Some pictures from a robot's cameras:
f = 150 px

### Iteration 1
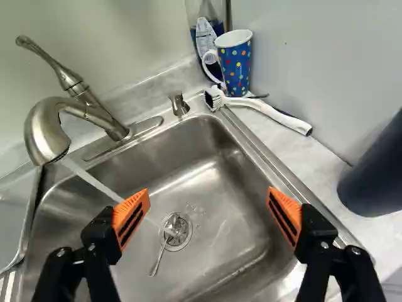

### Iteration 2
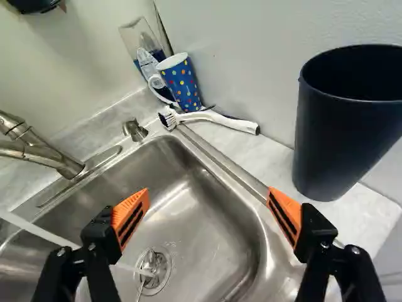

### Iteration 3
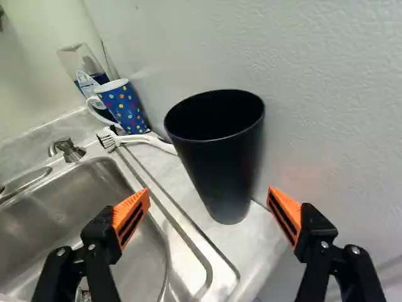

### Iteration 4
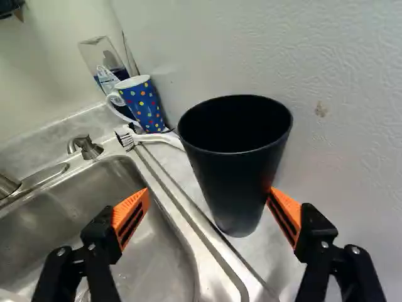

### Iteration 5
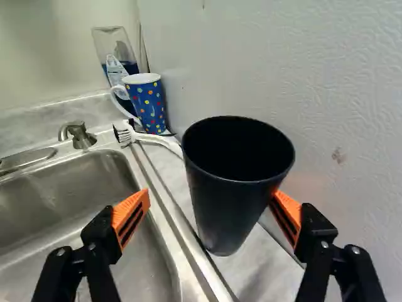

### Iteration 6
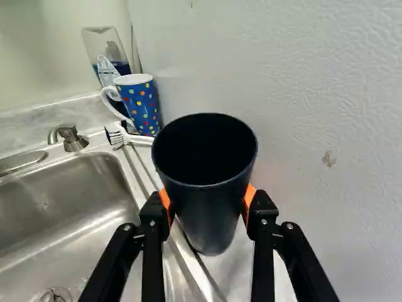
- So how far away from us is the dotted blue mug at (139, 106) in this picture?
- Roughly 35.7 cm.
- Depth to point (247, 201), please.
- Roughly 14.4 cm.
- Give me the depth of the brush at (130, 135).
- Roughly 36.8 cm.
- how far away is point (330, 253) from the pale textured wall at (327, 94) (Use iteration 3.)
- Roughly 10.8 cm.
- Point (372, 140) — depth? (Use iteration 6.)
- Roughly 9.2 cm.
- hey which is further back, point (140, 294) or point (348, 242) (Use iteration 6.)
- Point (140, 294).
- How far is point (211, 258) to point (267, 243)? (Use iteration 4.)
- Roughly 7.6 cm.
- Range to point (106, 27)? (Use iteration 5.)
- Roughly 34.0 cm.
